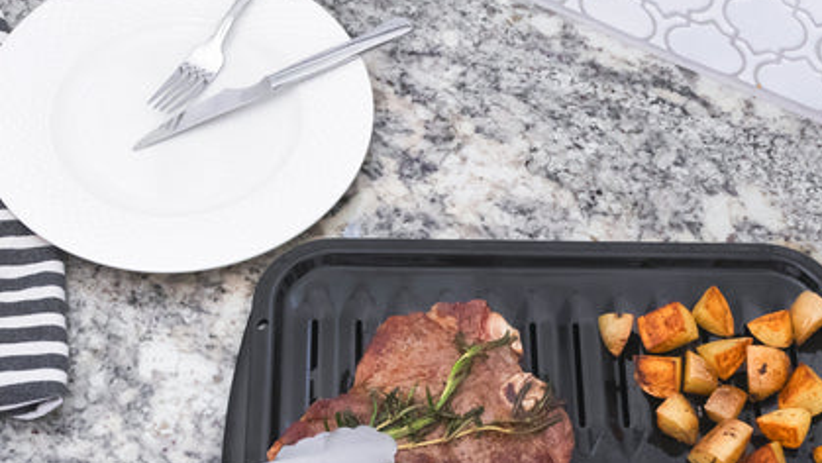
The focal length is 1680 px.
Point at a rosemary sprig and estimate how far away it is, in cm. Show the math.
Position in the image: (446, 420)
Opposite edges: (336, 420), (554, 397)
Apparent span = √((554 - 336)² + (420 - 397)²) = 219 px
Physical span ≈ 13.5 cm
Distance from the camera = focal length × physical span / apparent span = 1680 × 13.5 / 219 = 103.6 cm
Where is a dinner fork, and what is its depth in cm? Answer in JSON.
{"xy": [214, 46], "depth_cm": 119.9}
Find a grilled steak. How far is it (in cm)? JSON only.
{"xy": [477, 399], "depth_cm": 104.5}
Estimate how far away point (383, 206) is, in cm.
117.9
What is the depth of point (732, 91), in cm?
124.4
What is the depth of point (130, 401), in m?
1.101
